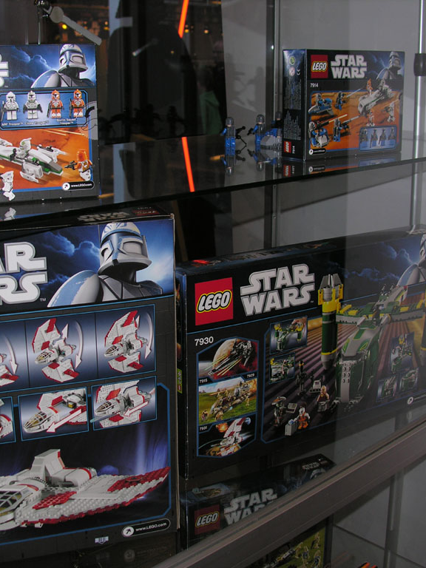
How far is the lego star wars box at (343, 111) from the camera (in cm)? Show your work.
Edge pixels: (282, 104), (402, 104)
True span ≈ 17.0 cm
Apparent span = 402 − 282 = 120 px
Focal length ≈ 760 px
Distance from the camera = focal length × true span ÷ apparent span = 760 × 17.0 ÷ 120 = 107.7 cm
